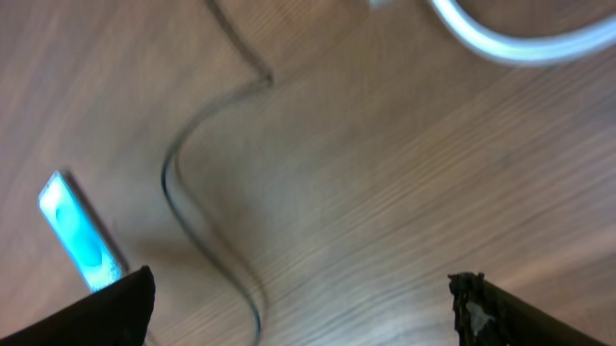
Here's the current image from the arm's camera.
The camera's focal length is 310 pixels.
How far across, left or right, is the phone near (73, 221) from the jaws?
Answer: 278 millimetres to the left.
how far forward along the gripper's axis is the phone near (73, 221) relative to the finger tips
Answer: 238 millimetres.
